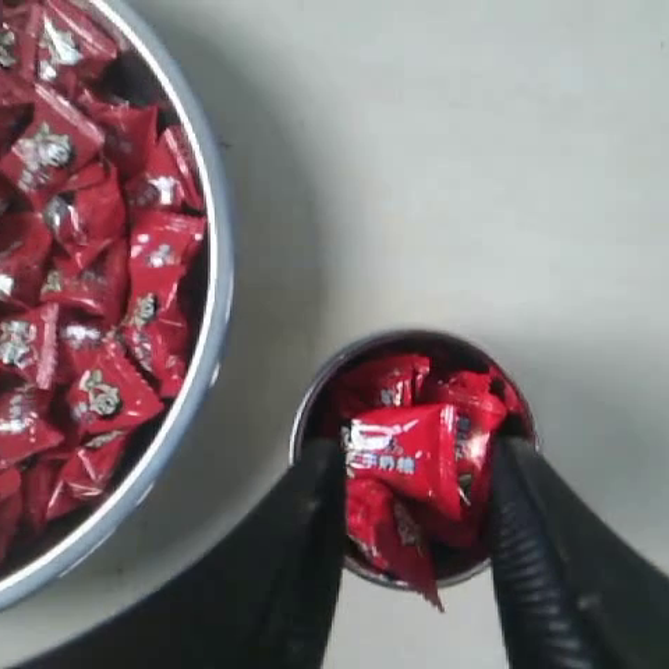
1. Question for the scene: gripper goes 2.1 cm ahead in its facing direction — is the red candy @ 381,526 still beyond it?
yes
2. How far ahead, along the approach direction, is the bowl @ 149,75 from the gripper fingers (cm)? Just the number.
14.2
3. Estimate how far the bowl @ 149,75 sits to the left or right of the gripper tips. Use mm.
left by 89
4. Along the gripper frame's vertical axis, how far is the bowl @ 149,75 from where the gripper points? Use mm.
up by 63
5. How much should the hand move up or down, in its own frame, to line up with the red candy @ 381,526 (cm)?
down by 4.0
